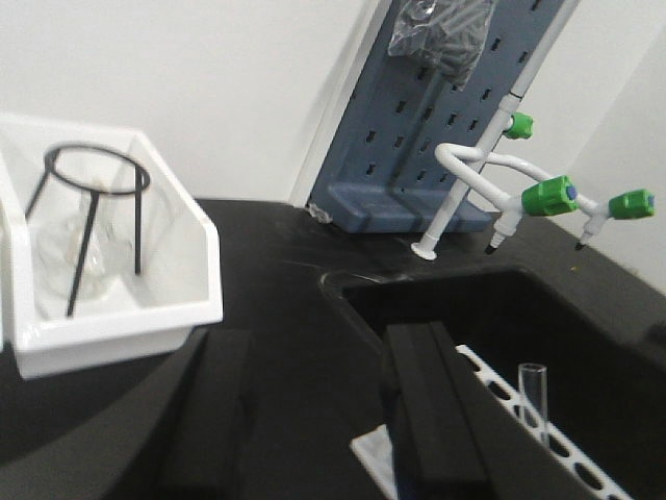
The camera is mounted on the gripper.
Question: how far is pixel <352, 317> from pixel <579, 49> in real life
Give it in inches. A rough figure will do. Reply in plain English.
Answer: They're about 32in apart.

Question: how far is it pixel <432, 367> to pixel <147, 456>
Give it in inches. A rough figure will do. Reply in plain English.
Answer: ~2in

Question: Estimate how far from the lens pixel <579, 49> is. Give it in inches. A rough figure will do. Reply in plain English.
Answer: Pixel <579, 49> sits about 41in away.

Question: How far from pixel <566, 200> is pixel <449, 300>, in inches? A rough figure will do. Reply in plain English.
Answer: My estimate is 12in.

